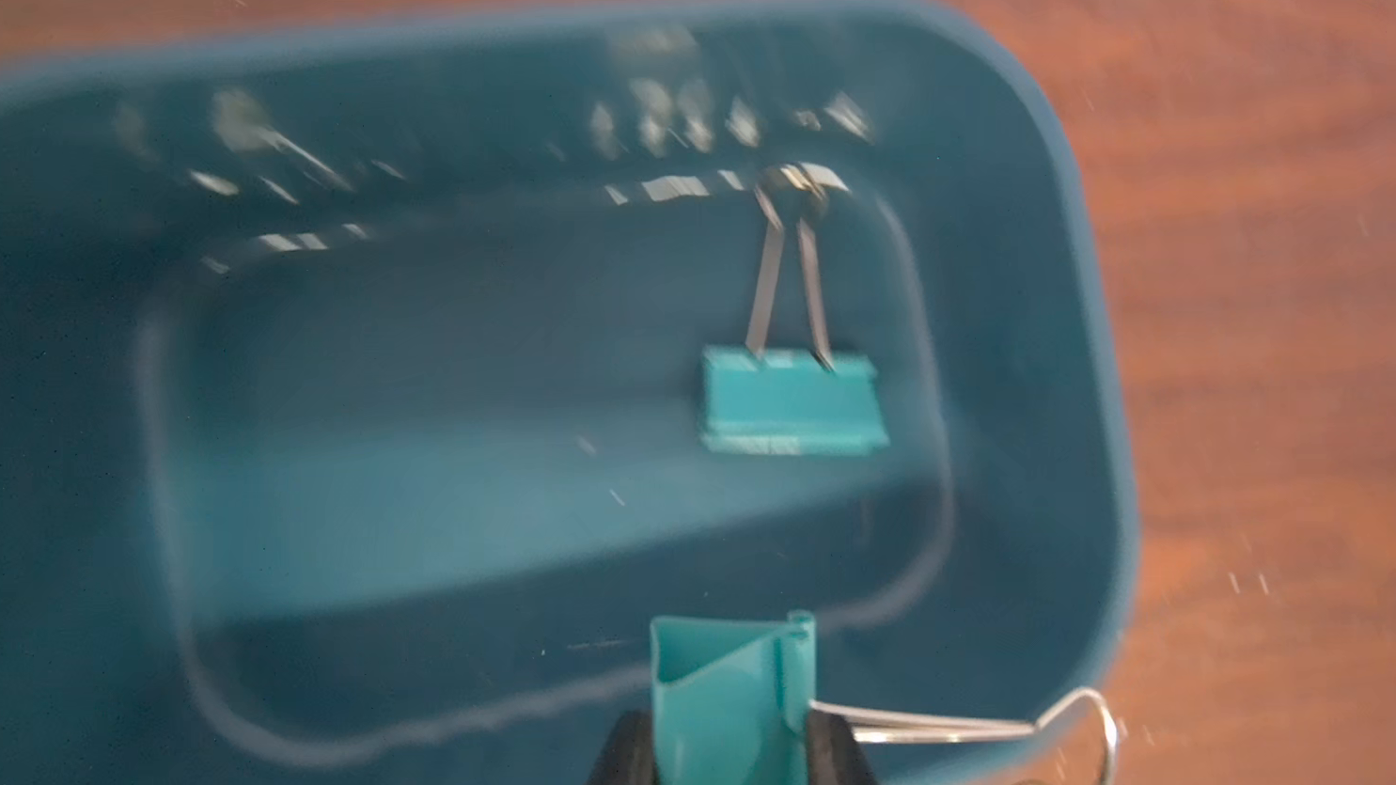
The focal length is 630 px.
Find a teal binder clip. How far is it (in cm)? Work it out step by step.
Location: (791, 402)
Edge pixels: (795, 454), (798, 167)
Size in pixels = sqrt((798 - 795)^2 + (454 - 167)^2) = 287 px
Actual size ≈ 8.3 cm
Depth = focal length * actual size / size in pixels = 630 * 8.3 / 287 = 18.2 cm
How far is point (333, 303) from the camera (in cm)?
17.3
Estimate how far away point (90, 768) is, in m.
0.130
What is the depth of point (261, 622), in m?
0.167
